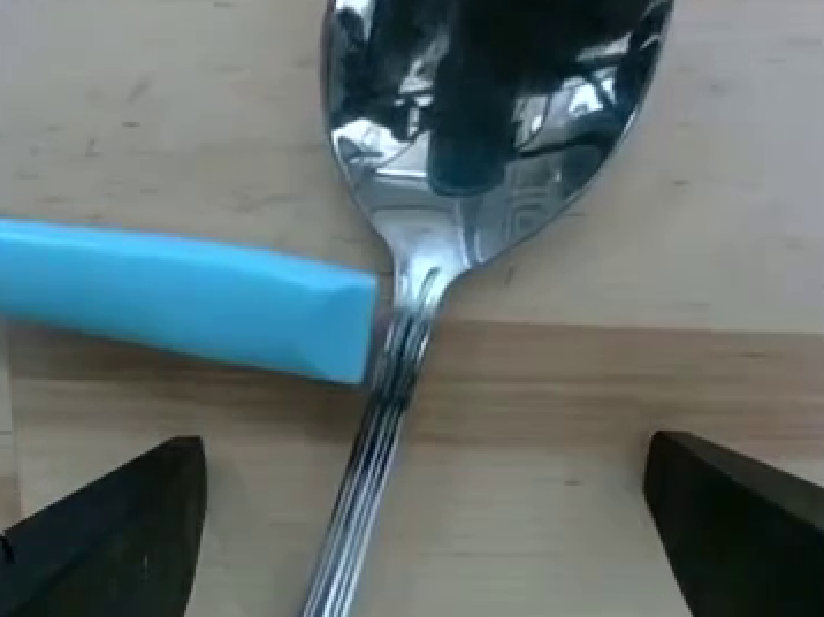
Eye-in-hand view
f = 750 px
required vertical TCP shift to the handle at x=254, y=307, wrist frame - 1.0 in up
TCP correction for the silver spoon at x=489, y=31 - 0.1 in right, 2.4 in up
